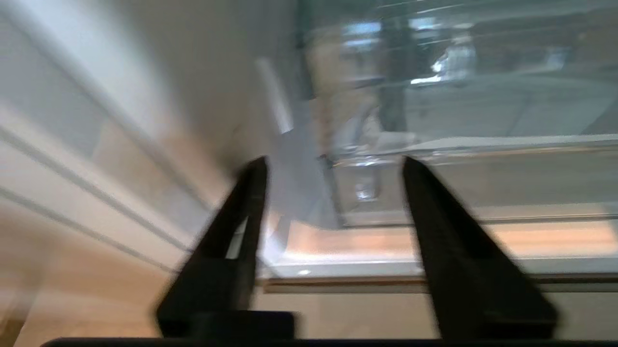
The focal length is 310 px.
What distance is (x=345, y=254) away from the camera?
19.3 centimetres

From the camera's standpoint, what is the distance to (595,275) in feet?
0.66
